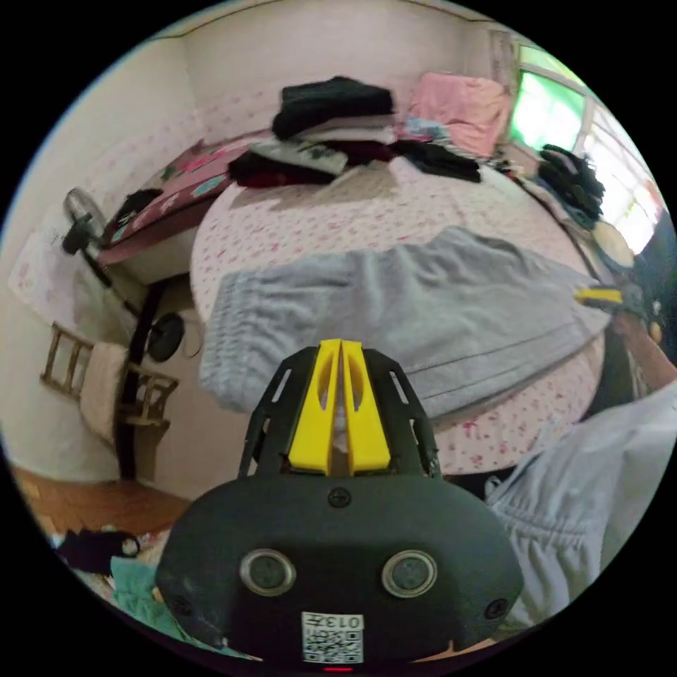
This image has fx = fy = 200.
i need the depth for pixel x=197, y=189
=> 35 inches
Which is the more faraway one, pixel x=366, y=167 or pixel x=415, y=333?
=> Pixel x=366, y=167
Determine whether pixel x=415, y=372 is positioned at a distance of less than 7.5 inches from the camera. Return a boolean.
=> False
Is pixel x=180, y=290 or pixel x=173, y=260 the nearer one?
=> Pixel x=173, y=260
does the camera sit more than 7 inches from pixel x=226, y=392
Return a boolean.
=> True
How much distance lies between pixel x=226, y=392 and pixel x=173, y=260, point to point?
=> 77 inches
